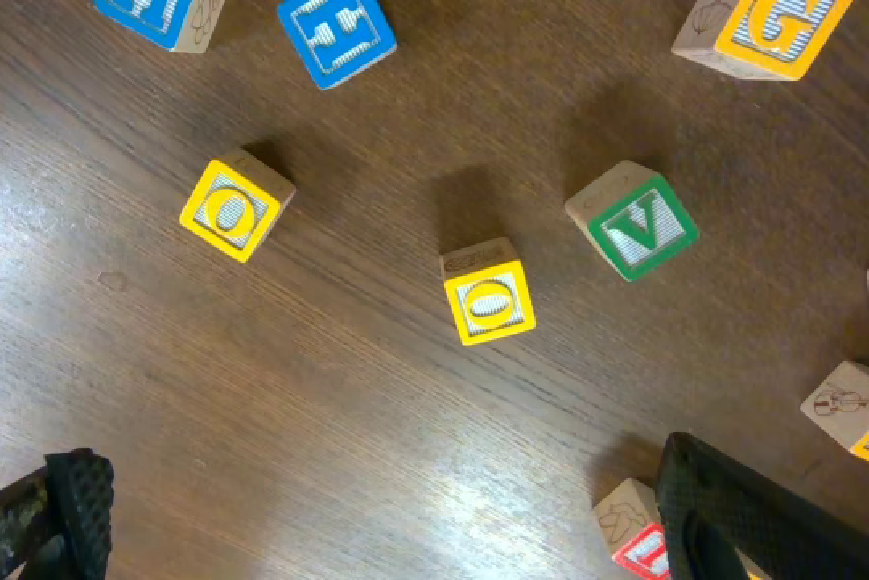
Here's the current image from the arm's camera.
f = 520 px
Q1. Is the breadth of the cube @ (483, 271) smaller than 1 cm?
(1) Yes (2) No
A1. (2) No

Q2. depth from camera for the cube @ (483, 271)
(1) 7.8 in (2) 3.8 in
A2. (1) 7.8 in

